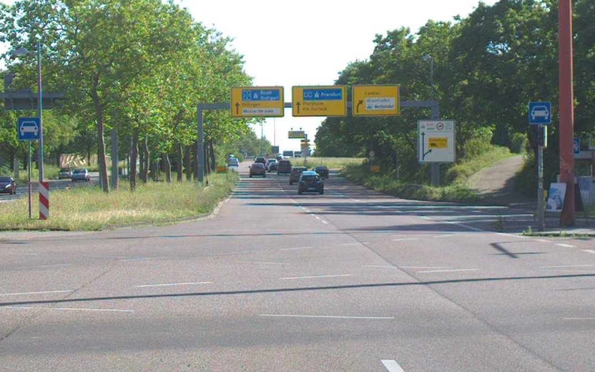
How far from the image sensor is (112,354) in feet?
52.5

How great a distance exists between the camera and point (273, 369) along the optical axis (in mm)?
14993

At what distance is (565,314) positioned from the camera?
2064 centimetres

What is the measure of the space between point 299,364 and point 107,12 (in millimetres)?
65258

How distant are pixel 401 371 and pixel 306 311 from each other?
6.33 m

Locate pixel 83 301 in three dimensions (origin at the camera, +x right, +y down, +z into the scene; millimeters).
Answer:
(-2529, 1359, 22240)

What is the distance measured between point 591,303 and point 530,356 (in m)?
6.26

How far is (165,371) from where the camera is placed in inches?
576

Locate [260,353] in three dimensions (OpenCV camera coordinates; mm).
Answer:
(-318, 1432, 16230)

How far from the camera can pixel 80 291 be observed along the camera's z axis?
955 inches

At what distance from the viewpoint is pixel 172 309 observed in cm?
2109

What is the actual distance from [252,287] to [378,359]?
9543 millimetres

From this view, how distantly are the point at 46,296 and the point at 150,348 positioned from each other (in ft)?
22.2

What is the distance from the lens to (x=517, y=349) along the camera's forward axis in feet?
54.6

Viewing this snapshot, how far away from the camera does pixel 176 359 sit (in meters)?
15.6

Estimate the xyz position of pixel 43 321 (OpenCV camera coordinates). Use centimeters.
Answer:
(-263, 139, 1949)

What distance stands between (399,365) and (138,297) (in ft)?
26.7

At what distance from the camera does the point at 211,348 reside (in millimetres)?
16621
